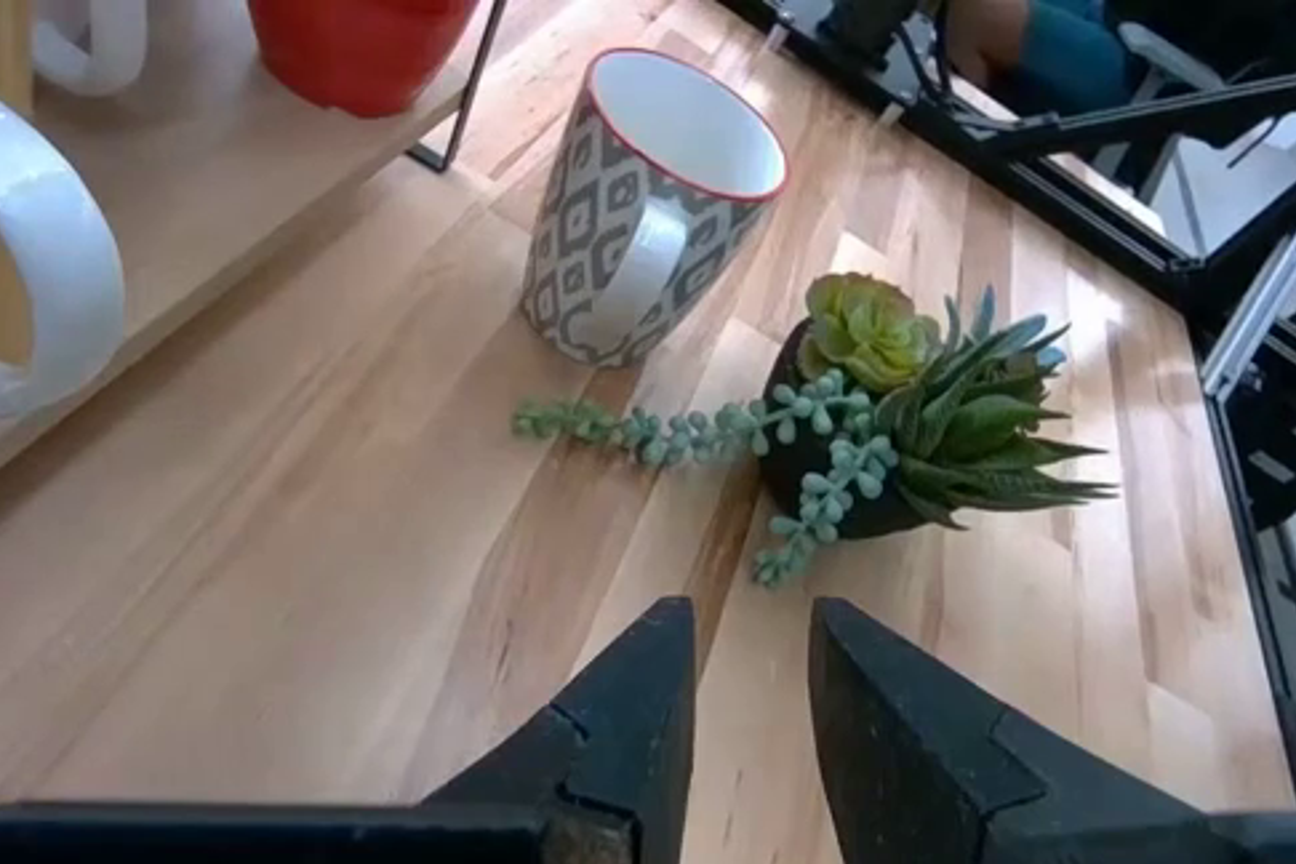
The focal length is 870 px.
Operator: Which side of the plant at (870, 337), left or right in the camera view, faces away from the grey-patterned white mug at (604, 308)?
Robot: right
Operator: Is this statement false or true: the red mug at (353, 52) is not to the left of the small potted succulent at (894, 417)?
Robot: false
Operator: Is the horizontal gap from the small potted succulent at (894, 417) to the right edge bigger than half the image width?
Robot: no
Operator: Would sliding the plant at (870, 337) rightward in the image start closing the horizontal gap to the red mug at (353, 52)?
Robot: no
